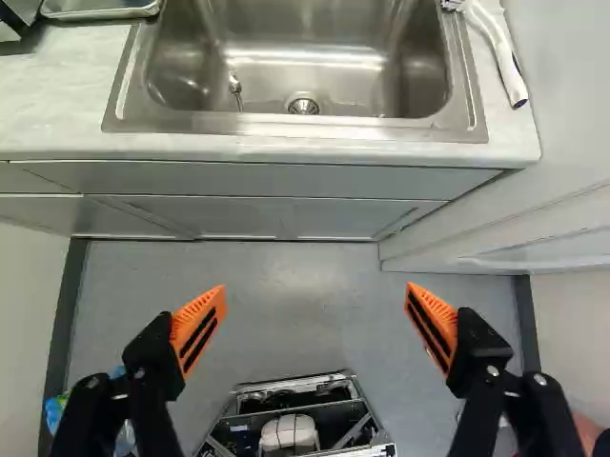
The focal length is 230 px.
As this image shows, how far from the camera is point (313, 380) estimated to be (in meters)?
1.013

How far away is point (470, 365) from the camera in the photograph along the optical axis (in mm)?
109

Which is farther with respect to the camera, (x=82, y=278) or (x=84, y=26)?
(x=82, y=278)

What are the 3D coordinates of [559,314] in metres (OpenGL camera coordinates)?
(1.139, -0.359, -1.025)

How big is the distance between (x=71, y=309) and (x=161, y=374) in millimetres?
1448

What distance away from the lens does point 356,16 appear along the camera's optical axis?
22.32 inches

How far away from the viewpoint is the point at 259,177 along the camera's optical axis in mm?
449

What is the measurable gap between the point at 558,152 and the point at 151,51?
0.715 m

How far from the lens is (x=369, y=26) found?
0.584 meters

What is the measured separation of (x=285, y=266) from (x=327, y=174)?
2.587 feet

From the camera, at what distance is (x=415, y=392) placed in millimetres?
1078

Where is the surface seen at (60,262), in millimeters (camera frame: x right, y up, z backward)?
(-1173, -116, -1025)

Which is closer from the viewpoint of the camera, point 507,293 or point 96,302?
point 96,302

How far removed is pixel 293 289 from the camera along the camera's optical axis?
114.0 centimetres

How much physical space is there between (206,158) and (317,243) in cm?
85.2

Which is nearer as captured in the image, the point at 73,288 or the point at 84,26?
the point at 84,26

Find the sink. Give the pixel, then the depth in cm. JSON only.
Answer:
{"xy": [286, 123], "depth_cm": 37.0}

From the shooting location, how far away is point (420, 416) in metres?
1.059
